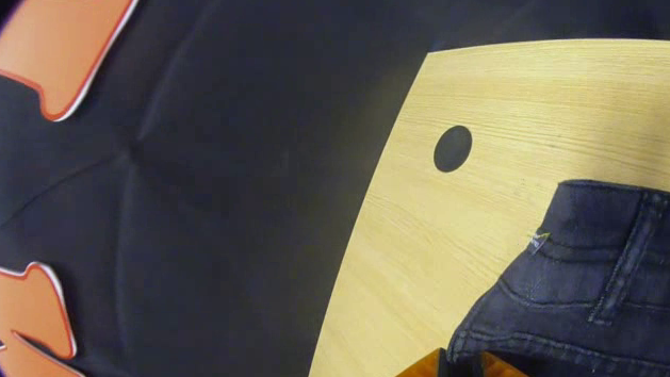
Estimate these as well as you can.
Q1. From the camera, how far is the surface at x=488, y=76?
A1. 13.6 in.

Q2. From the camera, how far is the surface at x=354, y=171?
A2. 18.7 in.

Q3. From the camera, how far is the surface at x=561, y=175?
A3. 8.9 in.

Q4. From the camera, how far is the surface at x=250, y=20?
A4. 13.6 in.

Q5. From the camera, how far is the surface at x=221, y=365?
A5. 17.8 in.

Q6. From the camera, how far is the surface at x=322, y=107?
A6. 16.6 in.

